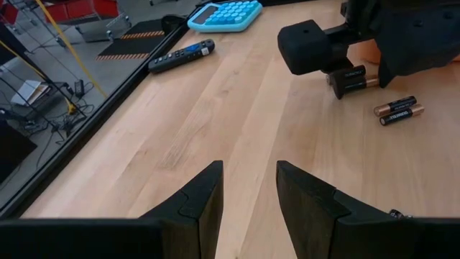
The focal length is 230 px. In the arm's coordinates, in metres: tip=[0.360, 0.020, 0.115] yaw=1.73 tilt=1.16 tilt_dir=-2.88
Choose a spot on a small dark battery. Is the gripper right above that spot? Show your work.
Small dark battery: at (414, 111)
Spot straight below the gripper: (281, 258)
Error right in the picture ≈ 0.162 m
Error up in the picture ≈ 0.125 m
Picture right, in the arm's axes = (cos(yaw), sin(yaw)) = (cos(1.73), sin(1.73)) = (-0.159, 0.987)
Picture up, in the arm's axes = (-sin(yaw), cos(yaw)) = (-0.987, -0.159)
Move = error right · picture right + error up · picture up = 0.162 · (-0.159, 0.987) + 0.125 · (-0.987, -0.159) = (-0.149, 0.140) m
Goal = tip + move = (0.360, 0.020) + (-0.149, 0.140) = (0.211, 0.160) m
Distance to move = √((-0.149)² + 0.140²) = 0.204 m
Lined up (within 0.02 m)? 0.204 ≥ 0.02, so no
